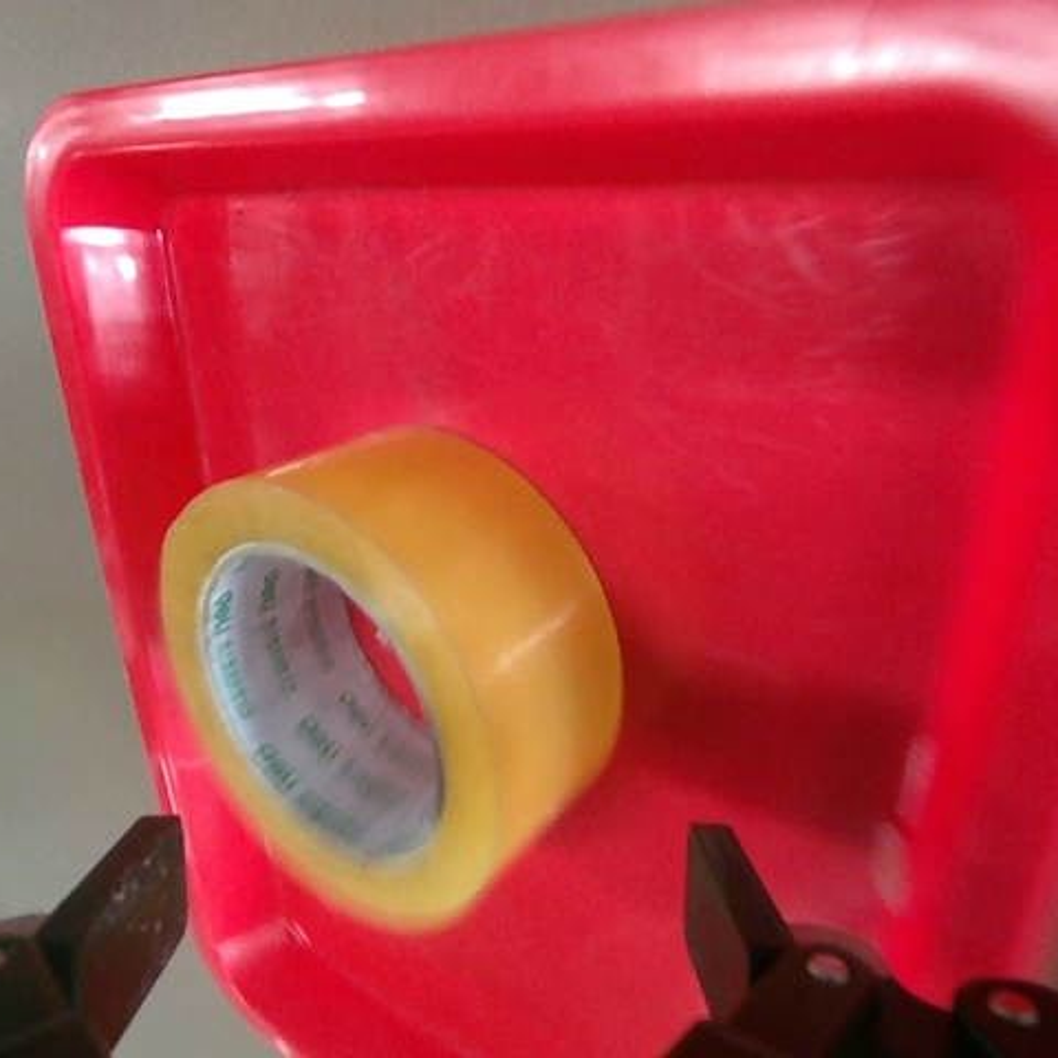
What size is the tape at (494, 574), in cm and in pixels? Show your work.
Physical span: about 9.7 cm
Edge pixels: (301, 462), (504, 868)
Span in the image = sqrt((504 - 301)^2 + (868 - 462)^2) = 454 px
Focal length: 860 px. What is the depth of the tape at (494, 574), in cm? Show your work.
Distance from the camera = focal length * physical span / span in the image = 860 * 9.7 / 454 = 18.4 cm
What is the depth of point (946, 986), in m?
0.156
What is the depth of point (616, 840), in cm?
22.5
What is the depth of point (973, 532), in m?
0.147
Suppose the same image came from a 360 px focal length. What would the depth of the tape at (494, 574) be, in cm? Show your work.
Distance from the camera = focal length * physical span / span in the image = 360 * 9.7 / 454 = 7.7 cm
